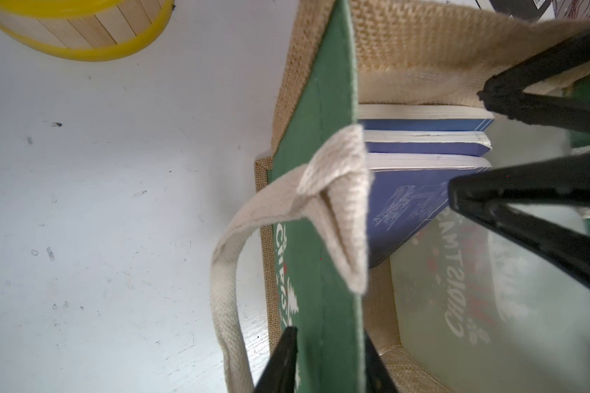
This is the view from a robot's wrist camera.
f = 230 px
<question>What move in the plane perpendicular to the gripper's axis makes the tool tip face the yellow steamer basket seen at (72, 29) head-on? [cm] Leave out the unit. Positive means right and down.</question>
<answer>[-20.1, -12.0]</answer>
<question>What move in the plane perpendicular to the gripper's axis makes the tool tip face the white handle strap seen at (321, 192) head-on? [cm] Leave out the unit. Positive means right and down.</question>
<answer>[-0.1, -6.1]</answer>
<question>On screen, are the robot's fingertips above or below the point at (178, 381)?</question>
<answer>above</answer>
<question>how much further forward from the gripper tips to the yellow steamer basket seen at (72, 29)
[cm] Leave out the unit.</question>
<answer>16.4</answer>
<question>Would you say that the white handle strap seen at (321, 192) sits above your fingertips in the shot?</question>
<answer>yes</answer>
